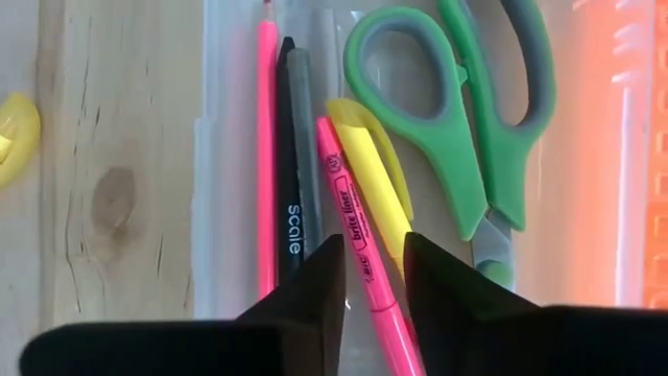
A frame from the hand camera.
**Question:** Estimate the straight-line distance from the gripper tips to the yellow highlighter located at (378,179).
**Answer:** 2.7 centimetres

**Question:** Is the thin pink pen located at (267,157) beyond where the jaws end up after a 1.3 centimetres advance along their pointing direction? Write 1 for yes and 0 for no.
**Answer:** 1

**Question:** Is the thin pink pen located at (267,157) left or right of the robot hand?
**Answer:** left

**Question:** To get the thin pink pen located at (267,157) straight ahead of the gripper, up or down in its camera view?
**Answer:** up

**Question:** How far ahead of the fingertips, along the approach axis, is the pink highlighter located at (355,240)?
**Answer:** 1.6 centimetres

